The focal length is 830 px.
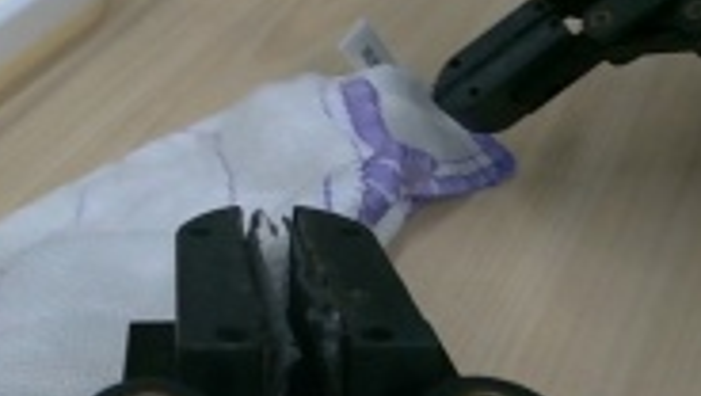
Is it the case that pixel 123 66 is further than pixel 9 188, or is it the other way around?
pixel 123 66

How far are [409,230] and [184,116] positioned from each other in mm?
81

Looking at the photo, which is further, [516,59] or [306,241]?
[516,59]

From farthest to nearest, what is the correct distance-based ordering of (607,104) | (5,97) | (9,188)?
(607,104), (5,97), (9,188)

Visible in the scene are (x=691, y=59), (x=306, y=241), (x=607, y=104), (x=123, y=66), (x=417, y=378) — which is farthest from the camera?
(x=691, y=59)

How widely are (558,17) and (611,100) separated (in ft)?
0.222

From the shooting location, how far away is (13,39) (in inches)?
9.97

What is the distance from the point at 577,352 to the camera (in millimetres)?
235

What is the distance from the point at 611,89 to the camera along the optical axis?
0.314 m

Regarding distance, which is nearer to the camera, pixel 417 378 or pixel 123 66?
pixel 417 378

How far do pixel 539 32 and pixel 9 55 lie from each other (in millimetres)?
161

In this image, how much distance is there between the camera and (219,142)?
9.32 inches

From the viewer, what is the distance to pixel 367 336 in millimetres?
78

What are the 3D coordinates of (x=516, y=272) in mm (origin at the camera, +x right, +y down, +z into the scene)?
(46, 22, 250)

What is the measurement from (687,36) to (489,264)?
7.8 centimetres

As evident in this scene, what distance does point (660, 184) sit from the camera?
0.285 m

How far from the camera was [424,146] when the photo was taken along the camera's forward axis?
0.811 feet

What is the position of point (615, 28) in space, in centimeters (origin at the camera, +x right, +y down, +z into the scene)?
(6.6, -4.3, 22.8)

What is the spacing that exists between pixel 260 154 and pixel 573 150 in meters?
0.114

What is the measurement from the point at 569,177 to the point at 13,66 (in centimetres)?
18.4

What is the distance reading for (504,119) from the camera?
24.9 centimetres

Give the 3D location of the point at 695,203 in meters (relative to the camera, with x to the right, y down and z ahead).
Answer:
(0.106, 0.002, 0.282)

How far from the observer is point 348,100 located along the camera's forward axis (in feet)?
0.784
